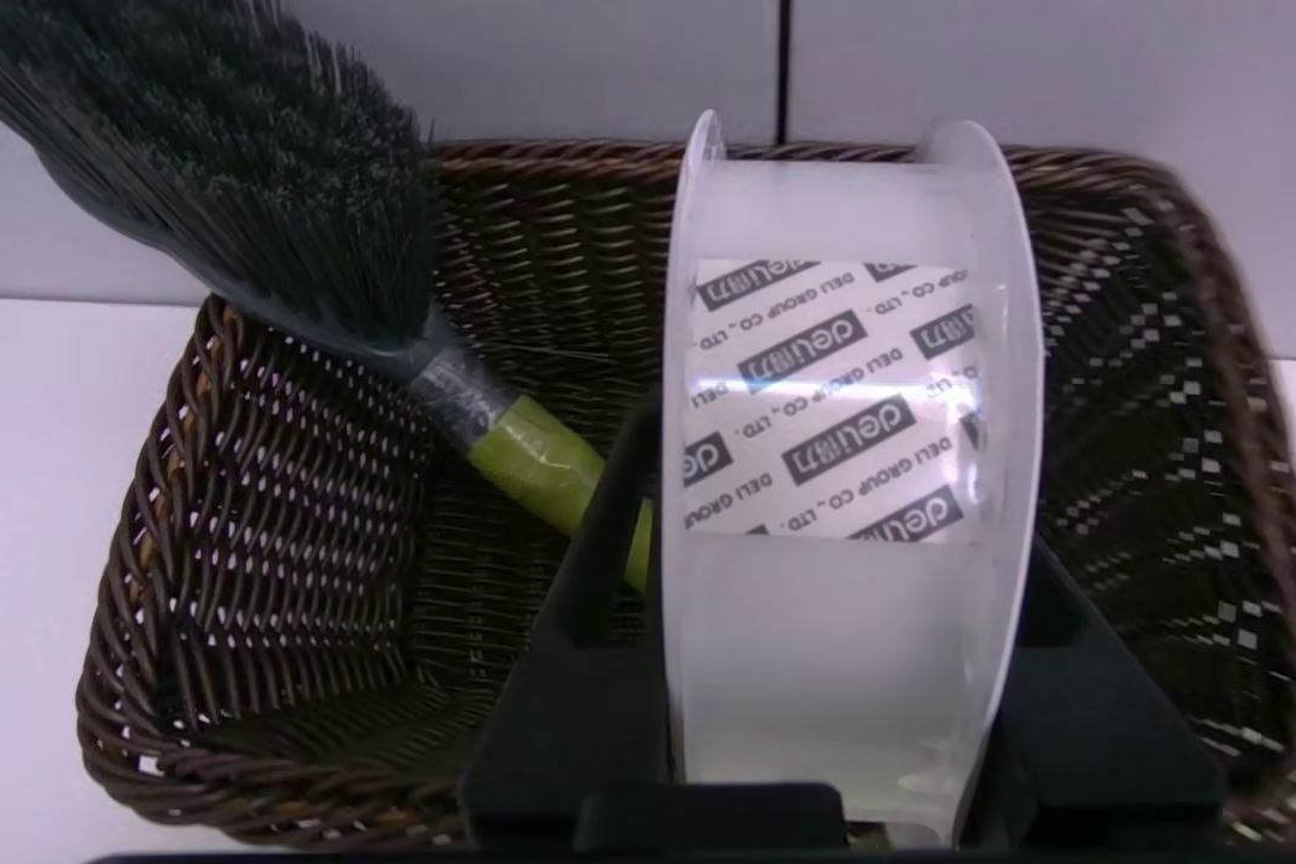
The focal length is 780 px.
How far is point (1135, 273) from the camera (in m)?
0.240
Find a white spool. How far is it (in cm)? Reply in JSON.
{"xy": [838, 631], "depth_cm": 7.6}
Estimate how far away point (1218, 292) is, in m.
0.217
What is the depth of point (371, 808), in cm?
16.8
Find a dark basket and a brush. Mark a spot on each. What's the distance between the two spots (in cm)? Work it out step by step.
Dark basket: at (325, 577), depth ≈ 25.3 cm
Brush: at (214, 127), depth ≈ 17.5 cm
Offset across the image ≈ 11.8 cm
Depth offset = 25.3 - 17.5 = 7.8 cm
Total distance = √(offset across the image² + depth offset²) = √(11.8² + 7.8²) = 14.1 cm
